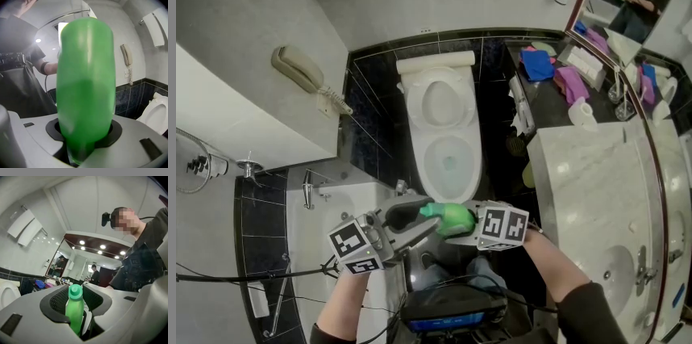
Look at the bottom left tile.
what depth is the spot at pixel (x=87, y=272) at 255.2cm
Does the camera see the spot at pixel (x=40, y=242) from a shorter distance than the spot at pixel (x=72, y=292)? No
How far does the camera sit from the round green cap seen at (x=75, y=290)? 9.9cm
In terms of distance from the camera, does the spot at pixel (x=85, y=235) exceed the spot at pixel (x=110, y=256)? No
